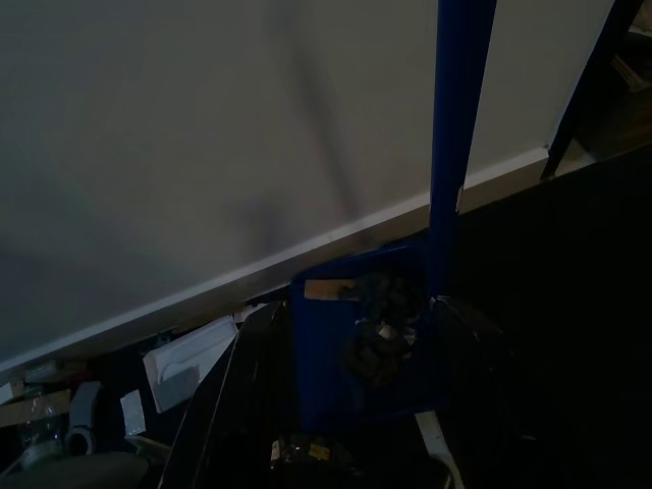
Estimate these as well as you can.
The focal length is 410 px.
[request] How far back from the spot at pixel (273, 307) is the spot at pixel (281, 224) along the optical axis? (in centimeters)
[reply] Approximately 46.3 centimetres
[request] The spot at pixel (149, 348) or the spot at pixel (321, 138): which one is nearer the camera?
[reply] The spot at pixel (321, 138)
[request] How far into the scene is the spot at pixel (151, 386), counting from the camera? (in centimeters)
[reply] Approximately 67.1 centimetres
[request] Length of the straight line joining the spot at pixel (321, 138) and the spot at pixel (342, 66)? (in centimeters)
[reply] Approximately 8.6 centimetres
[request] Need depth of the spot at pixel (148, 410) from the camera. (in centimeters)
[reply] Approximately 66.5 centimetres
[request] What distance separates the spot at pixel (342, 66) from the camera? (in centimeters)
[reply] Approximately 36.9 centimetres
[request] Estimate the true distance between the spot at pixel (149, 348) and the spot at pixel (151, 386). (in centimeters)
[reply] Approximately 6.6 centimetres
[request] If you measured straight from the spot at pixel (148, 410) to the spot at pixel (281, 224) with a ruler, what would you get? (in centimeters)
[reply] Approximately 39.1 centimetres
